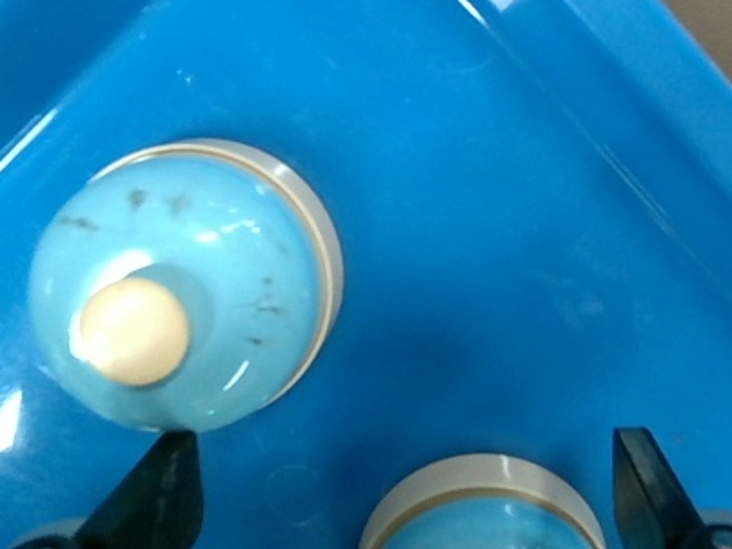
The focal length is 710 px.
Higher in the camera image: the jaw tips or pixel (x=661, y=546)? The jaw tips are higher in the camera image.
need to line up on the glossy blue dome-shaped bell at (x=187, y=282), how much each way Needs 3.9cm left and 4.6cm up to point at the glossy blue dome-shaped bell at (x=187, y=282).
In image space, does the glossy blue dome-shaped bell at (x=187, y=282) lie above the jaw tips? Yes.
